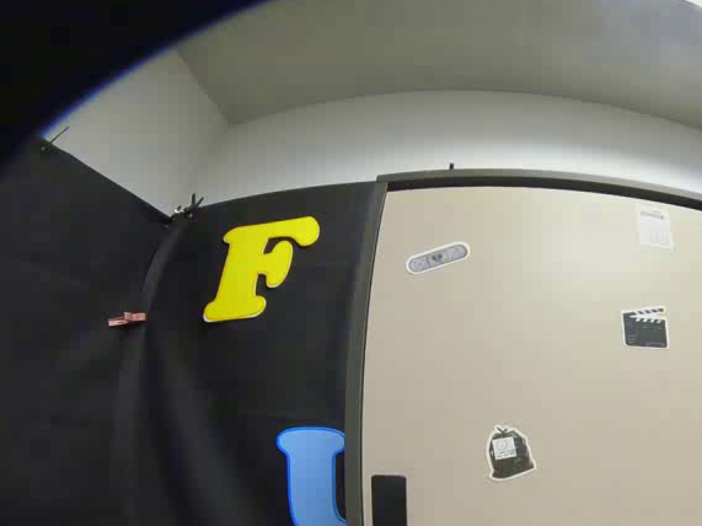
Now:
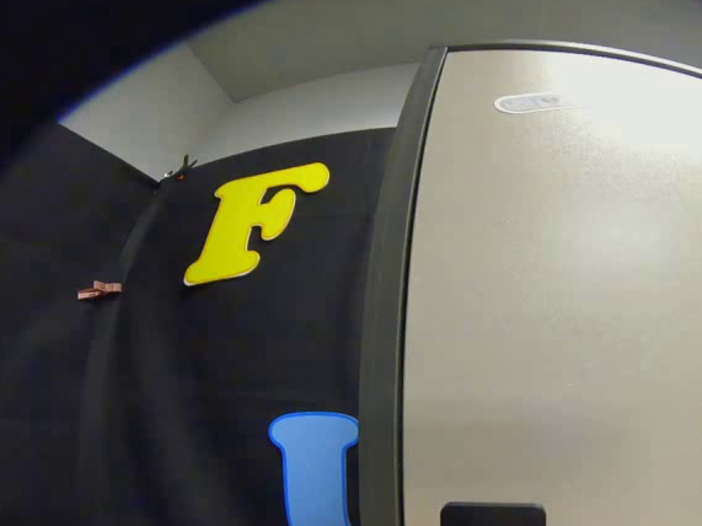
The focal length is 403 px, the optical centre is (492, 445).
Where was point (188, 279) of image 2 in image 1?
[207, 316]
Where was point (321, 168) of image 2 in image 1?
[312, 223]
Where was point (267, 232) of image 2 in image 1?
[271, 280]
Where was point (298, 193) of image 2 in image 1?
[294, 245]
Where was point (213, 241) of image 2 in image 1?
[225, 284]
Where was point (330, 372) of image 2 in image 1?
[323, 396]
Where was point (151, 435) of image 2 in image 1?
[179, 442]
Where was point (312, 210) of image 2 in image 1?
[307, 261]
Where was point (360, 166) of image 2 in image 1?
[346, 216]
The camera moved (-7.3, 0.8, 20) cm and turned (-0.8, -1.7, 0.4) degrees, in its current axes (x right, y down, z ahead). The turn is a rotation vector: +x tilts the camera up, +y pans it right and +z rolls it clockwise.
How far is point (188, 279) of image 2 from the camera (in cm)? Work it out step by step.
Same point in image 1: (207, 316)
Lens distortion: too large to triangulate
Estimated depth ≈ 53.9 cm
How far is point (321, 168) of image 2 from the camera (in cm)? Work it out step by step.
Same point in image 1: (312, 223)
Lens distortion: too large to triangulate
Estimated depth ≈ 54.1 cm
